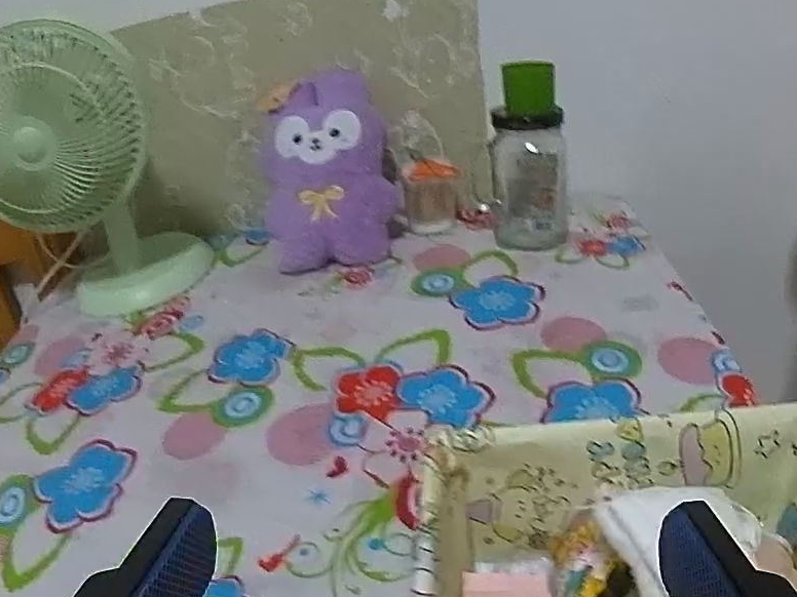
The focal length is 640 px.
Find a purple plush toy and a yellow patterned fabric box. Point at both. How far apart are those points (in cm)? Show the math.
Purple plush toy: at (335, 206), depth ≈ 61.5 cm
Yellow patterned fabric box: at (494, 493), depth ≈ 28.6 cm
Offset in the image plane ≈ 23.9 cm
Depth offset = 61.5 - 28.6 = 32.9 cm
Distance = √(offset in the image plane² + depth offset²) = √(23.9² + 32.9²) = 40.7 cm
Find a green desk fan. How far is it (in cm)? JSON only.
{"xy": [43, 114], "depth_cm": 45.3}
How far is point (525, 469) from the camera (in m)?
0.278
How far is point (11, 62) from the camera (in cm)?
42.7
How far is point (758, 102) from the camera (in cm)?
68.6
